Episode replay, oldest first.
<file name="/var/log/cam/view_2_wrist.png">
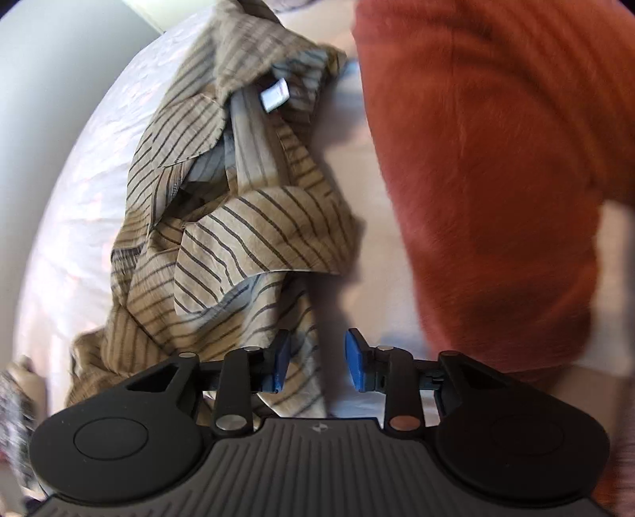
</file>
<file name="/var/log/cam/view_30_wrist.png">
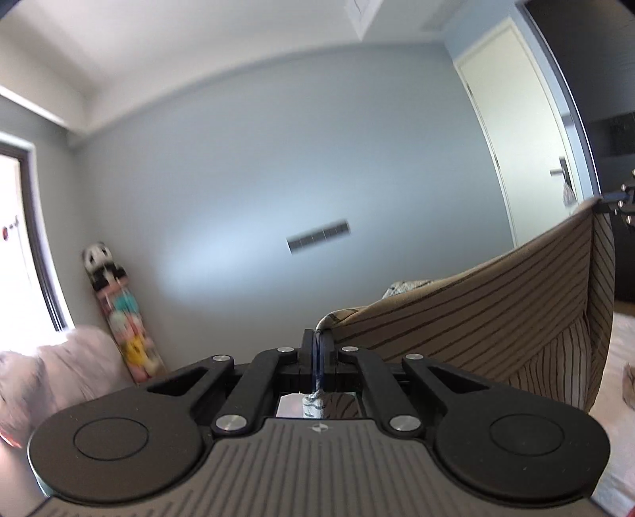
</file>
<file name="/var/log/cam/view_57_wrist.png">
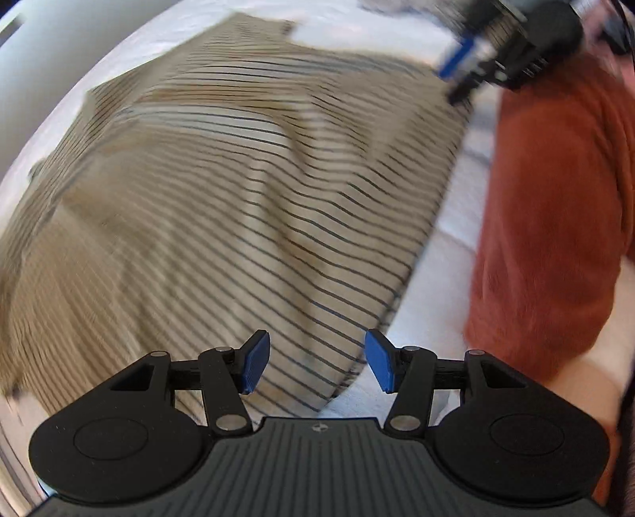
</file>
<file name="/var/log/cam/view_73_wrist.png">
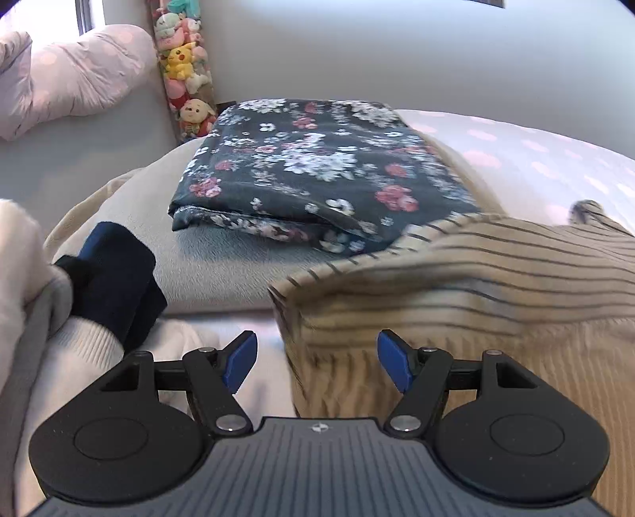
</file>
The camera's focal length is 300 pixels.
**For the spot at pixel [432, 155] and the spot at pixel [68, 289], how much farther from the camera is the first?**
Roughly 15.1 cm.

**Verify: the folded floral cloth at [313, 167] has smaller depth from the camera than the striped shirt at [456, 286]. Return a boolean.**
False

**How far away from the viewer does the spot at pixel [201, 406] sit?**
Maybe 6.5 cm.

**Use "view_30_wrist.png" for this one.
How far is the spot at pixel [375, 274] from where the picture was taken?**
About 209.6 cm.

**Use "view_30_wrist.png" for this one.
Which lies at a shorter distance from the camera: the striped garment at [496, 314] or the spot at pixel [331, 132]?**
The striped garment at [496, 314] is closer to the camera.

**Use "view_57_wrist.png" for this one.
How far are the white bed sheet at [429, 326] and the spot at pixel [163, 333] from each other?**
21.3 cm

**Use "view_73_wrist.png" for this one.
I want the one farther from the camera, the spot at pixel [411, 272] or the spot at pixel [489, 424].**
The spot at pixel [411, 272] is further away.

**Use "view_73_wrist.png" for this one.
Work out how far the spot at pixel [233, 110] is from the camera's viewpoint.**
Looks like 32.3 cm.

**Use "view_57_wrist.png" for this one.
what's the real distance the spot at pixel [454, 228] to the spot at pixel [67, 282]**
Roughly 43.4 cm in a straight line.

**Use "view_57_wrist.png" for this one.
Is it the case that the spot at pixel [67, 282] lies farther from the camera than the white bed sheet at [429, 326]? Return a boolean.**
True

